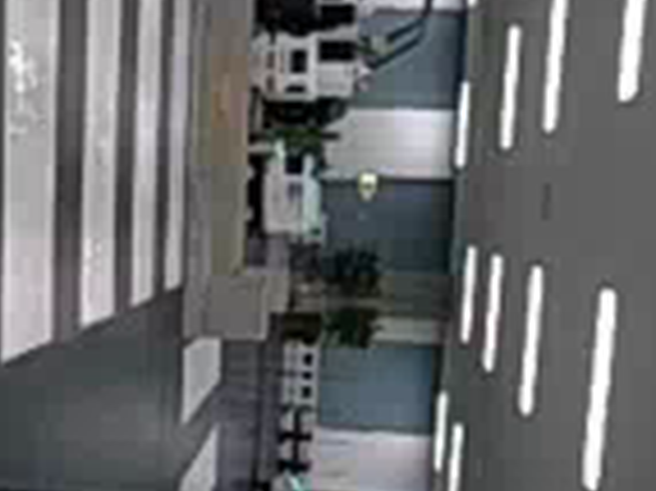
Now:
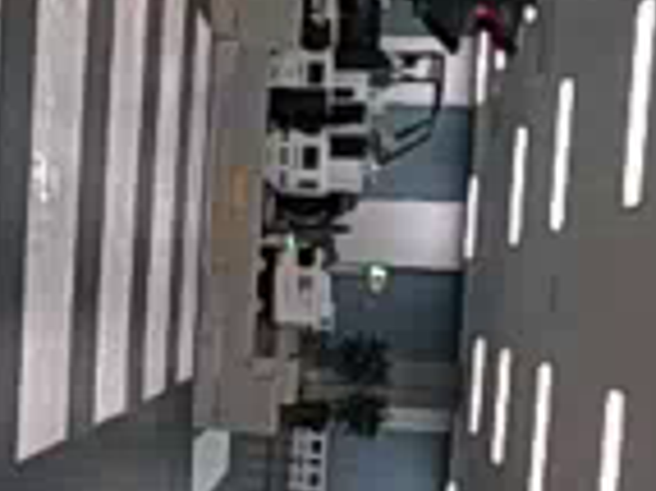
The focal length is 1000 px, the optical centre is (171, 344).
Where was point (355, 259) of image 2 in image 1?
[346, 167]
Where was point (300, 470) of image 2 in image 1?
[292, 383]
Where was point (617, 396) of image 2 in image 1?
[609, 295]
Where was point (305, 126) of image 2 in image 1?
[292, 28]
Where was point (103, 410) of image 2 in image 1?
[89, 313]
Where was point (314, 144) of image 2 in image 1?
[302, 47]
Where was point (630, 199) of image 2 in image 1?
[627, 93]
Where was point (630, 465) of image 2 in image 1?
[622, 363]
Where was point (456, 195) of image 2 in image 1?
[447, 102]
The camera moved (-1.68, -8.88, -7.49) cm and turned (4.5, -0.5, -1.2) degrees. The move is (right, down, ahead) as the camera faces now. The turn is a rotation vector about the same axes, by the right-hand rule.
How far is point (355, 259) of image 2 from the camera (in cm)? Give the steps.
Match in image 1: (346, 167)
Lens distortion: small
Without the rotation = (346, 167) rotated by (-4.5, 0.5, 1.2) degrees = (356, 251)
Parallax in y = 251 - 259 = -8 px, too small to triangulate
Estimated depth ≈ 1147.0 cm
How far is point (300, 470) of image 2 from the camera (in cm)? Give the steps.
Match in image 1: (292, 383)
Lens distortion: small
Without the rotation = (292, 383) rotated by (-4.5, 0.5, 1.2) degrees = (300, 465)
Parallax in y = 465 - 470 = -5 px, too small to triangulate
Estimated depth ≈ 1150.3 cm
